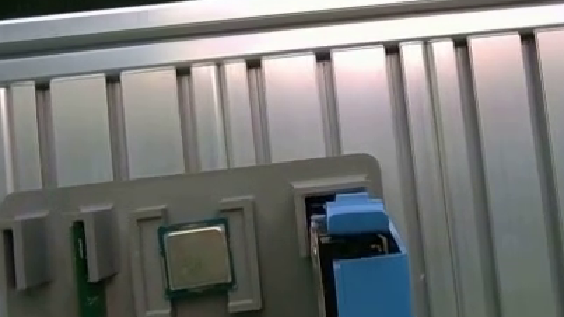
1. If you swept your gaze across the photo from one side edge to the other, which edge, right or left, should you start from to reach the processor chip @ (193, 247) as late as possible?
right
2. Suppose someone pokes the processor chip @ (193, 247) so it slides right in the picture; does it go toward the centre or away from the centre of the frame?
toward the centre
